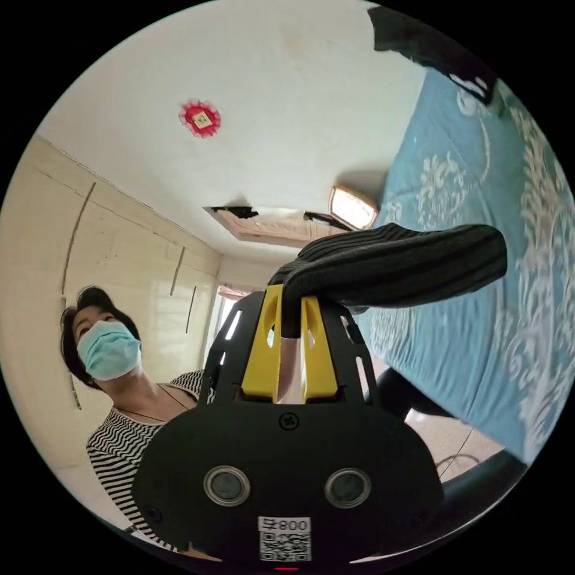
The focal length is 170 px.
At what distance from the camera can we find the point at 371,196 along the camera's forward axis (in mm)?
1119

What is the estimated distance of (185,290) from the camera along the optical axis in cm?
321.7

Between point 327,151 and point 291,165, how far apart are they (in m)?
0.311

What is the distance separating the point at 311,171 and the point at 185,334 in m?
3.993

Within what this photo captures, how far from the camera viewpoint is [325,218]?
169.4 cm

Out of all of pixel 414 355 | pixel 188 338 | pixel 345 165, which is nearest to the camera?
pixel 414 355

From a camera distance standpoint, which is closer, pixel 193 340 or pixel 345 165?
pixel 345 165

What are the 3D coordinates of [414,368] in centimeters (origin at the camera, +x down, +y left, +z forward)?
(23.1, -37.6, 39.6)

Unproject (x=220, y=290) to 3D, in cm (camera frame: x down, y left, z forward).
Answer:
(-4.3, 181.7, 417.9)

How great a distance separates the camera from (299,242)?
280.9 cm

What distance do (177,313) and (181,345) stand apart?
838 mm

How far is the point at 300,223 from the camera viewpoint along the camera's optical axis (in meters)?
2.132

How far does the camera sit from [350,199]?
114.3cm

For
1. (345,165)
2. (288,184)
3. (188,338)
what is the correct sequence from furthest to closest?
(188,338), (288,184), (345,165)

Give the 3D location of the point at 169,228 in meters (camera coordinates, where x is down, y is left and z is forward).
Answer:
(-1.105, 2.116, 2.375)

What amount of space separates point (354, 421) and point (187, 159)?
5.759 ft

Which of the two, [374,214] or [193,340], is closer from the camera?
[374,214]

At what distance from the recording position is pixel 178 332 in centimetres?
320.7

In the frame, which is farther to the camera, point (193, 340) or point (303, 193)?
point (193, 340)

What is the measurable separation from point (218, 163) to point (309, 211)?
1010 mm

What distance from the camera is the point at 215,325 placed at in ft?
13.853

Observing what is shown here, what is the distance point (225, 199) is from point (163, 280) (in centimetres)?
203.3

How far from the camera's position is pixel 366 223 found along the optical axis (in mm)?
1289
